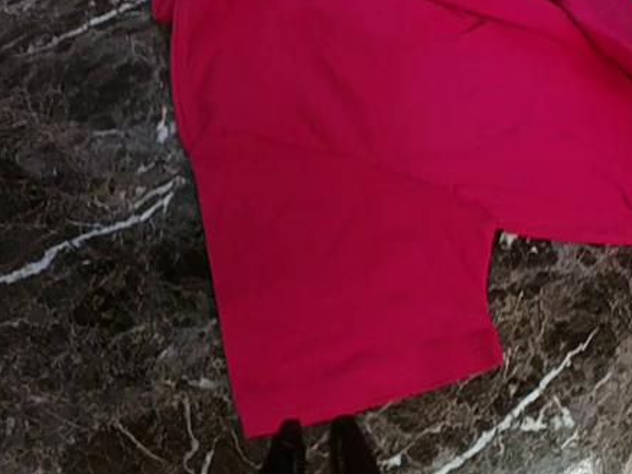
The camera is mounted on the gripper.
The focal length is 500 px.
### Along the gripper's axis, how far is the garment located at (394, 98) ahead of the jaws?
Something like 281 millimeters.

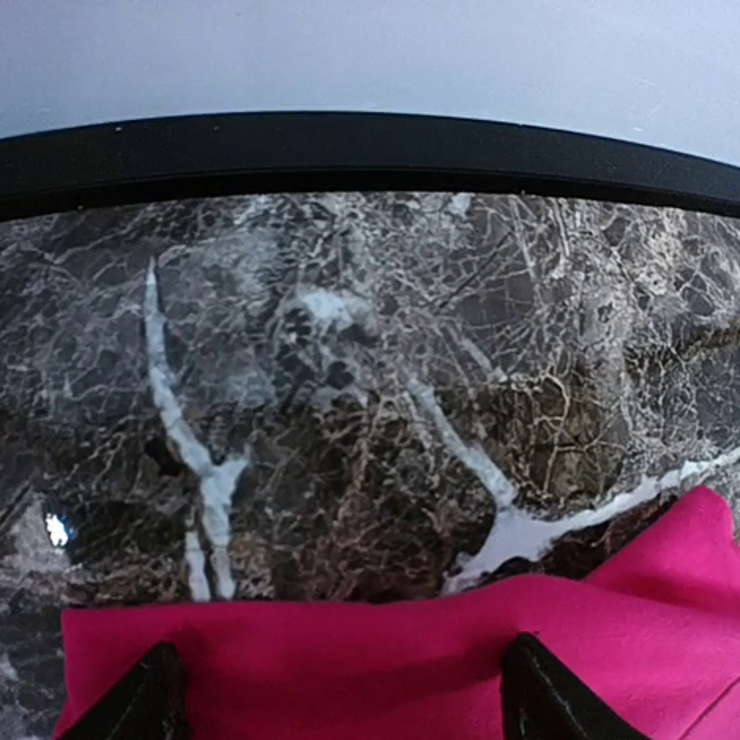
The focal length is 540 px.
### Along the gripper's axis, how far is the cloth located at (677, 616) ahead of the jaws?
Something like 11 millimeters.

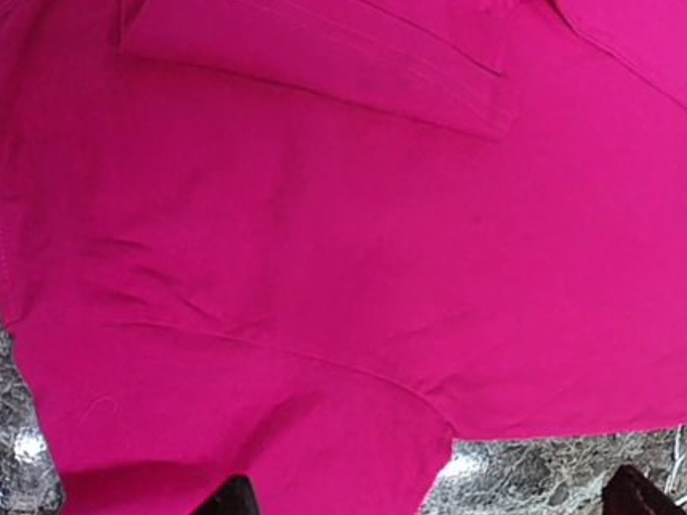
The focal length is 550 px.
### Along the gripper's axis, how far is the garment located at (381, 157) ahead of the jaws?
Something like 170 millimeters.

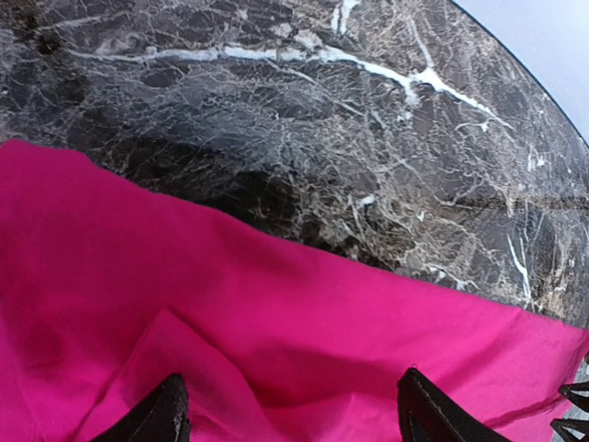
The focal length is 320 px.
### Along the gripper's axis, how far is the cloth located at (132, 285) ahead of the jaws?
Something like 21 millimeters.

